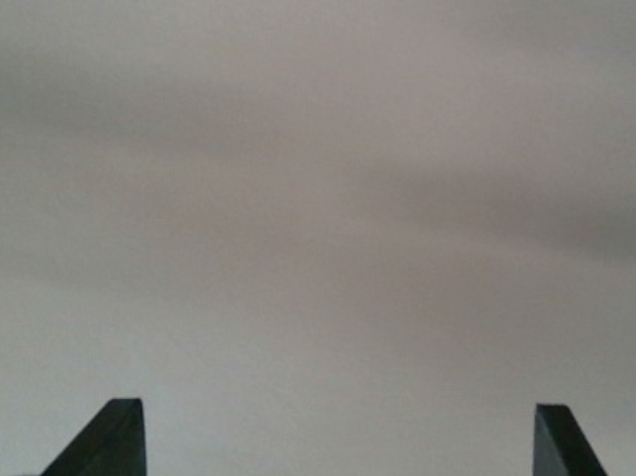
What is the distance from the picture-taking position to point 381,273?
0.39m

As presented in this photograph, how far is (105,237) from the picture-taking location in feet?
1.36

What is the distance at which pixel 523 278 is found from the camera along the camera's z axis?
376mm

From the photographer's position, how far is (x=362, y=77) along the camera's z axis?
33.5 cm

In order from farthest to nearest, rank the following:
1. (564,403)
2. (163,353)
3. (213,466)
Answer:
(213,466) → (163,353) → (564,403)

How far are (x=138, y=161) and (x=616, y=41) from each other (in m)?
0.26

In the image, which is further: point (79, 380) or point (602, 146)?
point (79, 380)

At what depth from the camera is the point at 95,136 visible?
381 mm

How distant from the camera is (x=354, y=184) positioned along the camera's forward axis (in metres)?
0.37

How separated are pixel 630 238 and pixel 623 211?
0.058ft

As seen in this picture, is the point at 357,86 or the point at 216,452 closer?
the point at 357,86

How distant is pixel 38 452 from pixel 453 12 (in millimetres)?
428

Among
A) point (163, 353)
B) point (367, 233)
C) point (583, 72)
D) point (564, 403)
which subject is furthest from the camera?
point (163, 353)

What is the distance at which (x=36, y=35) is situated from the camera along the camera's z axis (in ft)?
1.17

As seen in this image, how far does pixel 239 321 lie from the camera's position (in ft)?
1.41

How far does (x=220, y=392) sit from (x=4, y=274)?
156 mm

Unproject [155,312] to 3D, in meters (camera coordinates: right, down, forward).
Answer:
(-0.101, 0.046, 0.437)

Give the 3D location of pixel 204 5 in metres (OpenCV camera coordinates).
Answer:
(-0.056, -0.116, 0.330)

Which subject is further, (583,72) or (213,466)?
(213,466)

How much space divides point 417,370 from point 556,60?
0.21m

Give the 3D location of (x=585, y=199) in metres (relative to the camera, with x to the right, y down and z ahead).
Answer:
(0.144, -0.020, 0.345)

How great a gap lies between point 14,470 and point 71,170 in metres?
0.26

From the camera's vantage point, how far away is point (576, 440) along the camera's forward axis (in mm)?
127
